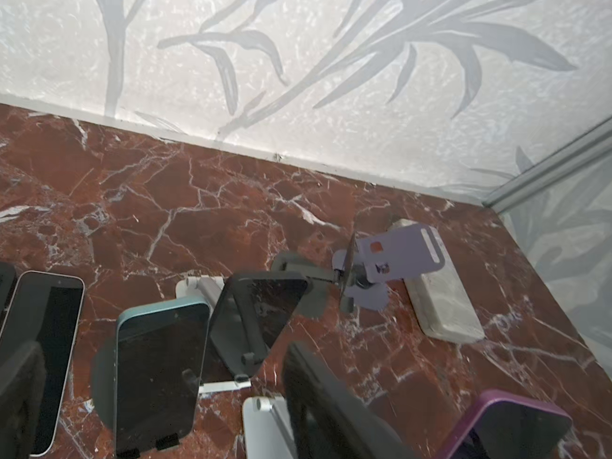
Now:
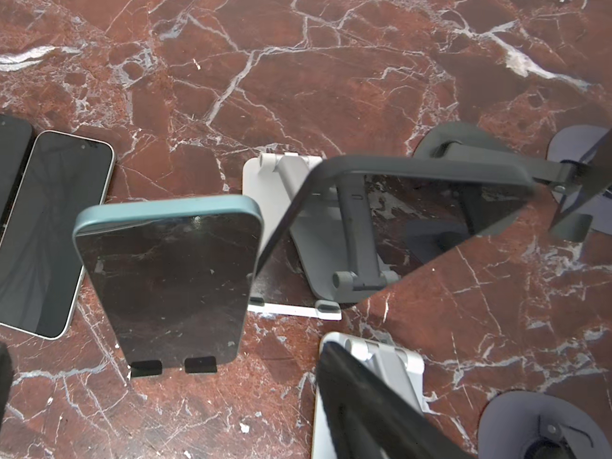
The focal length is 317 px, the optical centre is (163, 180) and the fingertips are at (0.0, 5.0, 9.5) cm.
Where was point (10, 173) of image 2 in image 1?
out of view
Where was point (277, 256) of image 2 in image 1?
[205, 352]
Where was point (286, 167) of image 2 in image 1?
[203, 284]
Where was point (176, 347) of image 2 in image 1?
[152, 430]
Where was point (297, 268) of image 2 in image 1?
[217, 359]
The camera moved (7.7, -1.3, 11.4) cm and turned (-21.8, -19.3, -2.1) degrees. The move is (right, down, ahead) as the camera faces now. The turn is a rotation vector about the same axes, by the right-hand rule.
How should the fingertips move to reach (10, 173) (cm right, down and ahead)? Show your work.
Same point in image 1: out of view, so can't triangulate
Depth ≈ 26.5 cm
Right of the camera = (x - centre x) × depth / focal length = (10 - 163) × 26.5 / 317 = -12.8 cm
Down from the camera = (y - centre y) × depth / focal length = (173 - 180) × 26.5 / 317 = -0.6 cm
From the fingertips = (right, down, depth) - fingertips = (-12.8, -0.6, 26.5) - (0.0, 5.0, 9.5) = (-12.8, -5.6, 17.0) cm
Is that point where the fingertips would close? no
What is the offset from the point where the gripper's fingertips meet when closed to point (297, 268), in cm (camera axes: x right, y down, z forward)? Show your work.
Same point in image 1: (217, 359)
Lens distortion: small, but non-square pixels can throw off triangulation
Depth ≈ 16.8 cm
Right of the camera ≈ 7.1 cm
Down from the camera ≈ 4.4 cm
From the fingertips = (right, down, depth) - fingertips = (7.1, 4.4, 16.8) - (0.0, 5.0, 9.5) = (7.1, -0.6, 7.3) cm
Is that point where the fingertips would close? no
